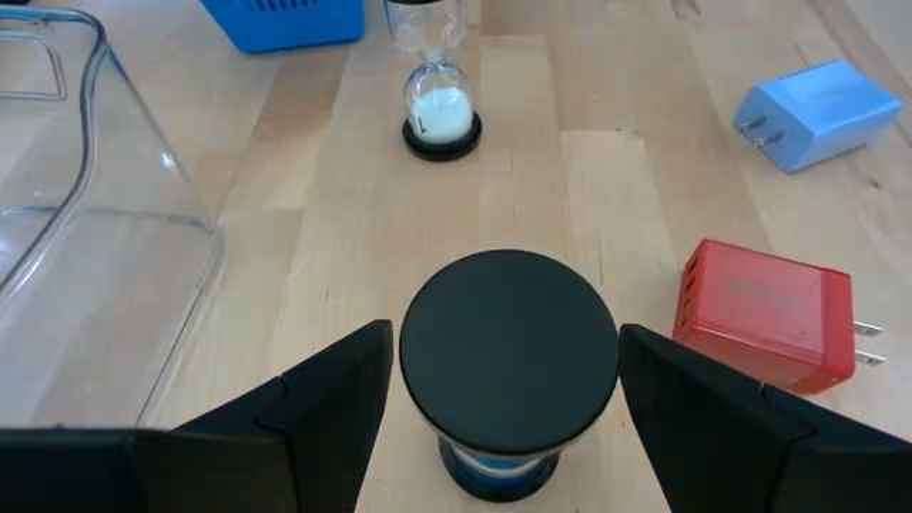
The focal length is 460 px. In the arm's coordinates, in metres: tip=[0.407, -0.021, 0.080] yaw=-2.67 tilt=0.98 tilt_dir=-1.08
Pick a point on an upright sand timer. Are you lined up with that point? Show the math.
Upright sand timer: pixel (509, 362)
Where the gripper would land if lowered straight down: (502, 341)
Gap right in the picture ≈ 0.001 m
Gap up in the picture ≈ -0.007 m
Picture right, in the arm's axes = (cos(yaw), sin(yaw)) = (cos(-2.67), sin(-2.67)) = (-0.891, -0.454)
Picture up, in the arm's axes = (-sin(yaw), cos(yaw)) = (0.454, -0.891)
Move = gap right × picture right + gap up × picture up = 0.001 × (-0.891, -0.454) + (-0.007) × (0.454, -0.891) = (-0.004, 0.006) m
Goal = tip + move = (0.407, -0.021) + (-0.004, 0.006) = (0.403, -0.015) m
Distance to move = √((-0.004)² + 0.006²) = 0.007 m
Lined up (within 0.02 m)? 0.007 < 0.02, so yes
